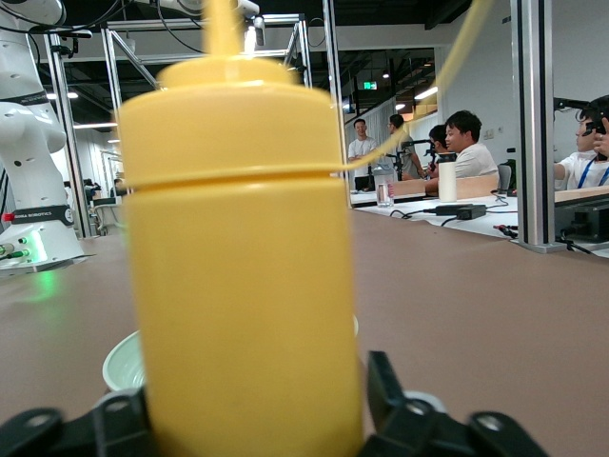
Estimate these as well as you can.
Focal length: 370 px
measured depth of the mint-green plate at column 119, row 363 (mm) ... 278
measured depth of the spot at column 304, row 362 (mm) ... 91
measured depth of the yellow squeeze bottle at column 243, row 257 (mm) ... 84
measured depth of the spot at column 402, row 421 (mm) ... 103
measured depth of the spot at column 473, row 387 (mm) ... 239
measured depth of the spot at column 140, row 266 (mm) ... 91
